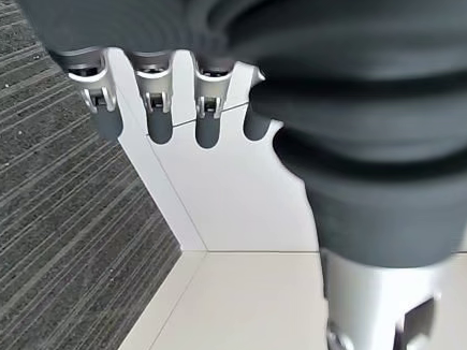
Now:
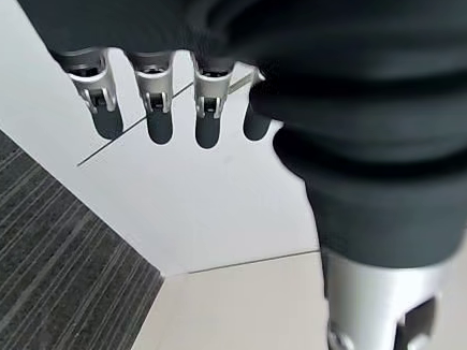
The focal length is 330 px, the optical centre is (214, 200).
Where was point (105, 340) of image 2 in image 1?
[131, 292]
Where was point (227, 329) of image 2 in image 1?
[245, 301]
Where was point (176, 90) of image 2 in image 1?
hidden
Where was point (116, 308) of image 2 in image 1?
[143, 267]
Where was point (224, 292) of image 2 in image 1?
[244, 272]
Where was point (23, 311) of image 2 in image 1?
[76, 248]
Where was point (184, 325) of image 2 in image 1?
[203, 293]
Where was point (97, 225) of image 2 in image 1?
[141, 191]
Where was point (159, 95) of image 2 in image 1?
on the gripper
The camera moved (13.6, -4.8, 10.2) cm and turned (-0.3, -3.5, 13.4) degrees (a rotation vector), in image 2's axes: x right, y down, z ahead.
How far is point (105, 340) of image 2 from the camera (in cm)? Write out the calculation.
Same point in image 1: (131, 292)
Lens distortion: small
Without the rotation = (131, 292) rotated by (0.3, 3.5, -13.4) degrees = (175, 303)
Shift in x = 175 − 105 = 70 px
Pixels from centre = 175 − 214 = -39 px
Depth = (focal length × move right − pixels from centre × move ahead) ÷ shift = (330 × 13.6 − (-39) × 10.2) ÷ 70 = (4488 − (-397.8)) ÷ 70 = 4885.8 ÷ 70 = 69.8 cm
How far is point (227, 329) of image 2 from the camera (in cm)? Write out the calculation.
Same point in image 1: (245, 301)
Lens distortion: small
Without the rotation = (245, 301) rotated by (0.3, 3.5, -13.4) degrees = (288, 288)
Shift in x = 288 − 227 = 61 px
Pixels from centre = 288 − 214 = 74 px
Depth = (focal length × move right − pixels from centre × move ahead) ÷ shift = (330 × 13.6 − 74 × 10.2) ÷ 61 = (4488 − 754.8) ÷ 61 = 3733.2 ÷ 61 = 61.2 cm
